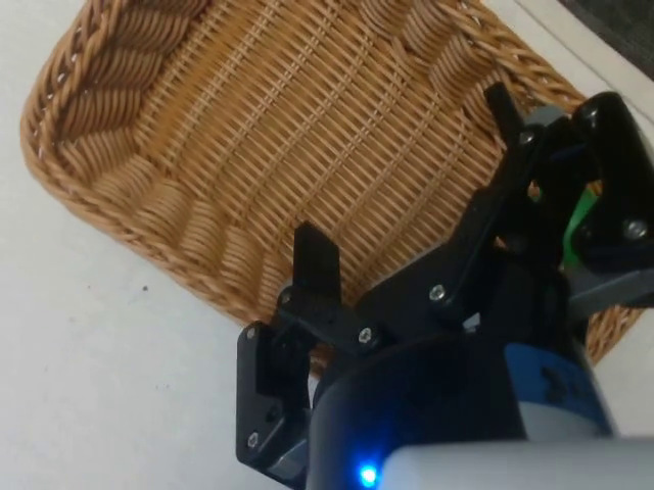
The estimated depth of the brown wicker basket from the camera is 34 centimeters.
